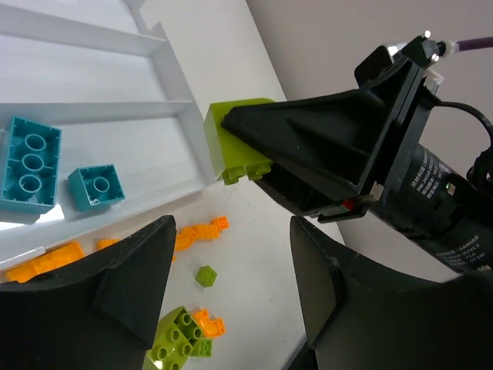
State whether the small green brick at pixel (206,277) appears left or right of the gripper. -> left
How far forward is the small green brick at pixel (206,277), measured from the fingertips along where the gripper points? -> 4.4 centimeters
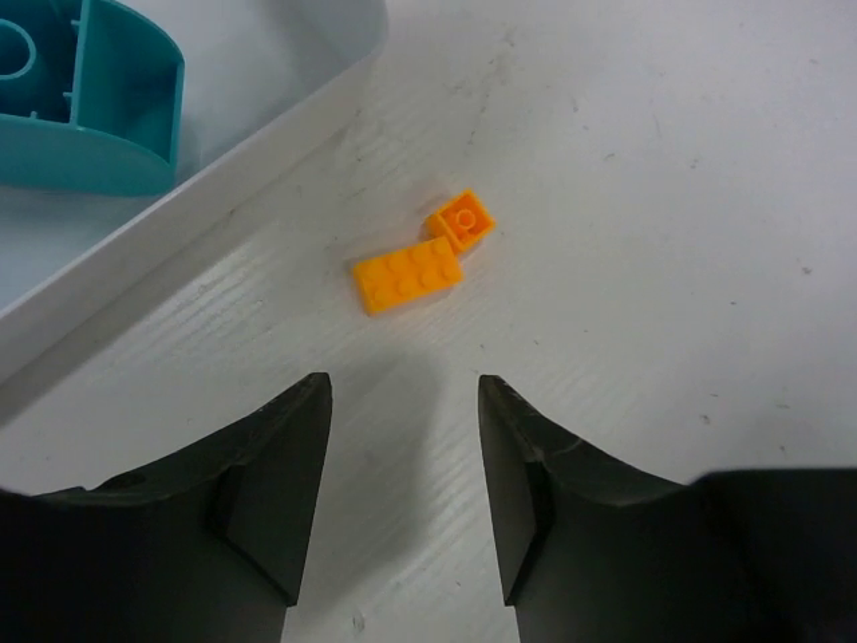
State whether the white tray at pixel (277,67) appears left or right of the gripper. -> left
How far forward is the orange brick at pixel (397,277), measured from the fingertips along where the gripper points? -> 3.3 centimeters
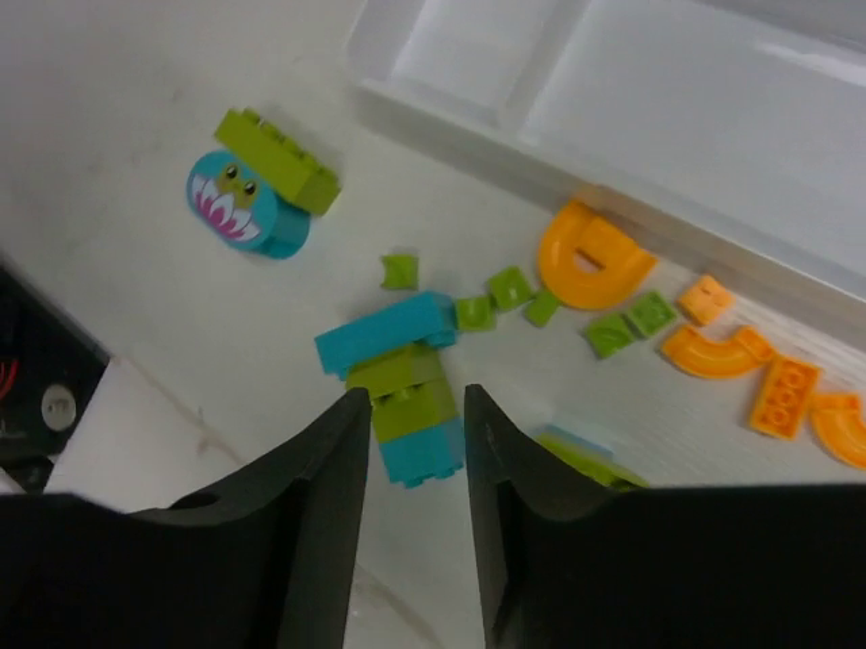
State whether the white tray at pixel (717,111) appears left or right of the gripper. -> right
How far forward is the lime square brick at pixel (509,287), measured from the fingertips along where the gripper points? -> 9.4 centimeters
